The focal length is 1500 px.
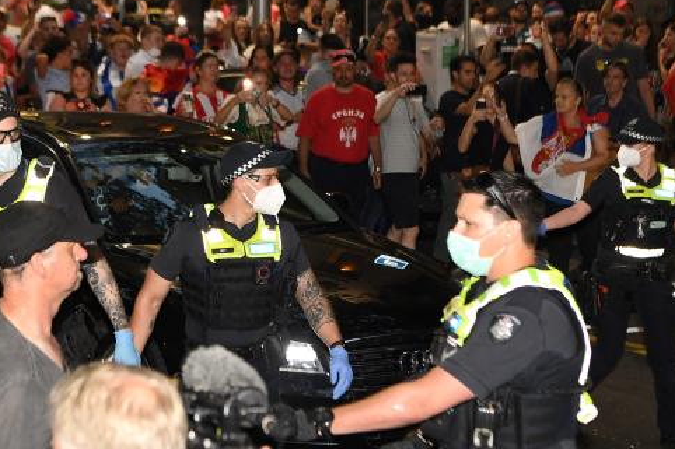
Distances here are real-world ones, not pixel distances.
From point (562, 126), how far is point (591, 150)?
484mm

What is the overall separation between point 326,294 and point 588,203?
69.0 inches

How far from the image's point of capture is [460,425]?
4.42 metres

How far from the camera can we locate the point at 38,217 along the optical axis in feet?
13.3

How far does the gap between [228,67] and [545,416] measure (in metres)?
11.6

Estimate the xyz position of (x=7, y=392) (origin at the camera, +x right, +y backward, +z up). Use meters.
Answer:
(-0.84, -3.78, -0.43)

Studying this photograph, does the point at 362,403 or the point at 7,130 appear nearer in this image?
the point at 362,403

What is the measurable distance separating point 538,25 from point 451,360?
11.7 m

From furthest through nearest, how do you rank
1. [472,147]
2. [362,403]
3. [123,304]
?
1. [472,147]
2. [123,304]
3. [362,403]

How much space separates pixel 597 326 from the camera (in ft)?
26.6

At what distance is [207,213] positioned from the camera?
20.7 ft

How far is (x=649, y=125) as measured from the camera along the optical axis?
305 inches

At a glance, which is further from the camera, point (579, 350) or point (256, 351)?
point (256, 351)

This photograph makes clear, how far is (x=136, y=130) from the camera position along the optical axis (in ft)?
27.6

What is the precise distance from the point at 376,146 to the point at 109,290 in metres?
5.58

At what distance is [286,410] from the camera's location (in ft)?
11.9

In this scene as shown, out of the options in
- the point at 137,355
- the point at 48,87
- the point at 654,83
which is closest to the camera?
the point at 137,355

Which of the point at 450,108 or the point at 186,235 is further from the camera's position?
the point at 450,108

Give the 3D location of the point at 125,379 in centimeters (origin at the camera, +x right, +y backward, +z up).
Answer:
(-42, -291, -30)

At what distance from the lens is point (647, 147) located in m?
7.74

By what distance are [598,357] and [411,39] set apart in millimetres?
10950

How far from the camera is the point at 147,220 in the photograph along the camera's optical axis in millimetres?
7879

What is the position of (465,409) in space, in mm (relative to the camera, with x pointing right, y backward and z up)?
(373, -4415, -541)
